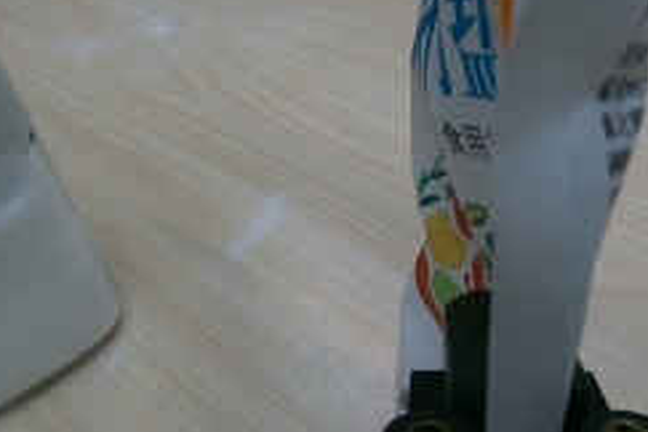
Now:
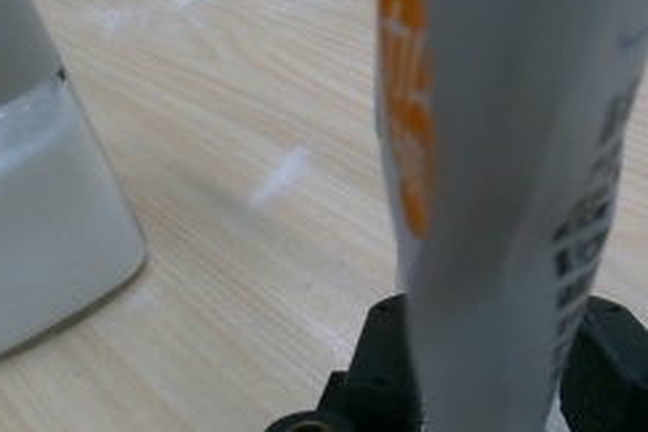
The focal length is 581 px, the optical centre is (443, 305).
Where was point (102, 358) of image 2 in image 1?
[73, 429]
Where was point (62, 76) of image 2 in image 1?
[33, 138]
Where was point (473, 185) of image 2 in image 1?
moved
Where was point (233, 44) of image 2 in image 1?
[212, 78]
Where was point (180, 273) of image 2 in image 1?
[156, 332]
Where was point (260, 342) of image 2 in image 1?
[241, 410]
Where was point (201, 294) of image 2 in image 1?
[178, 356]
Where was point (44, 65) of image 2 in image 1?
[14, 129]
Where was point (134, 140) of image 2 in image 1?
[108, 182]
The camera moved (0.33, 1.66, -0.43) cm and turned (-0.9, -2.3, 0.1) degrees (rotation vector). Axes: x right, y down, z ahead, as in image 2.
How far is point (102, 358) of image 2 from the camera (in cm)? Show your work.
Same point in image 1: (73, 429)
Lens distortion: small
Corrected for the turn = (73, 429) rotated by (0.9, 2.3, -0.1) degrees = (106, 417)
Disparity in y = 417 - 358 = 59 px
Pixels from centre = 417 - 305 = 112 px
Depth = (focal length × move down - pixels from centre × move ahead) / disparity = (581 × 1.66 - 112 × (-0.43)) / 59 = (964.46 - (-48.16)) / 59 = 1012.62 / 59 = 17.2 cm
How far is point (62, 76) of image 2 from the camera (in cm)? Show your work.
Same point in image 1: (33, 138)
Lens distortion: small
Corrected for the turn = (33, 138) rotated by (0.9, 2.3, -0.1) degrees = (65, 133)
Disparity in y = 133 - 76 = 57 px
Pixels from centre = 133 - 305 = -172 px
Depth = (focal length × move down - pixels from centre × move ahead) / disparity = (581 × 1.66 - (-172) × (-0.43)) / 57 = (964.46 - 73.96) / 57 = 890.5 / 57 = 15.6 cm
